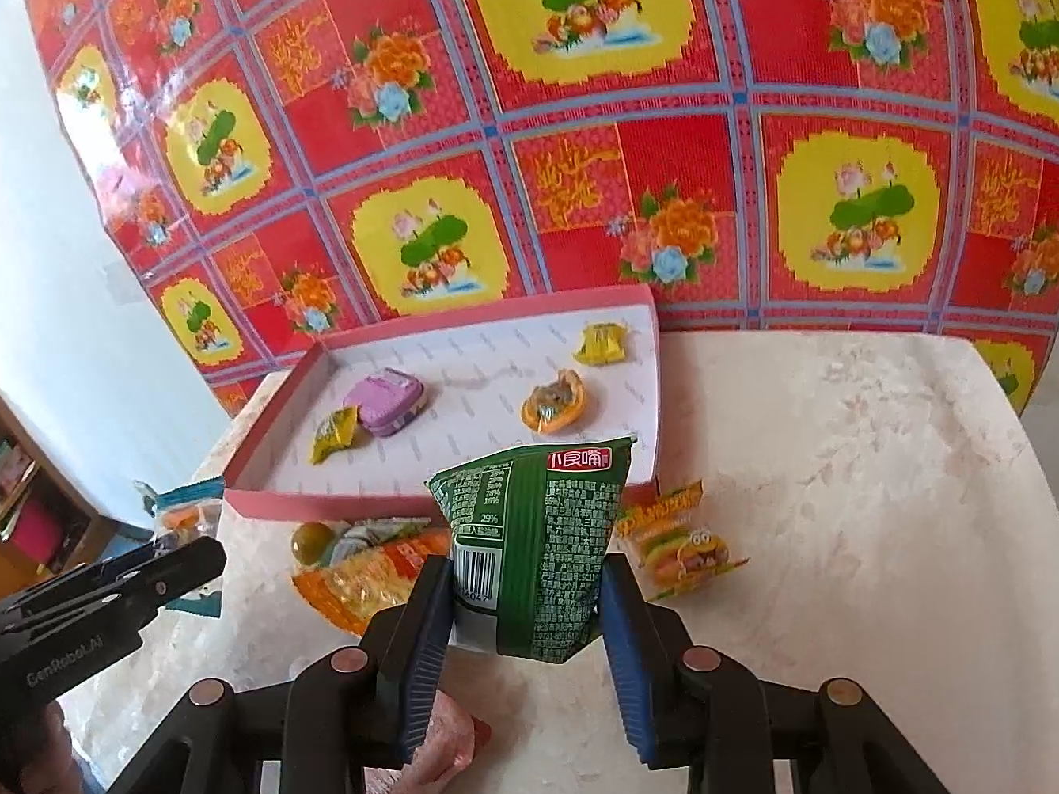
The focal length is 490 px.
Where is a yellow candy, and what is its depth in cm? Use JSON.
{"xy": [600, 340], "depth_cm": 29.4}
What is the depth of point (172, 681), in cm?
20.7
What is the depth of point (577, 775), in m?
0.14
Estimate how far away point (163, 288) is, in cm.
38.8
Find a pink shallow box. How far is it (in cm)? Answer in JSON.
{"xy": [477, 362], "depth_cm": 34.2}
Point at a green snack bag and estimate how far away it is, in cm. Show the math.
Pixel: (534, 512)
Edge pixels: (529, 445), (548, 661)
Apparent size = sqrt((548 - 529)**2 + (661 - 445)**2) = 217 px
Physical size ~ 5.2 cm
Depth = focal length * physical size / apparent size = 490 * 5.2 / 217 = 11.7 cm
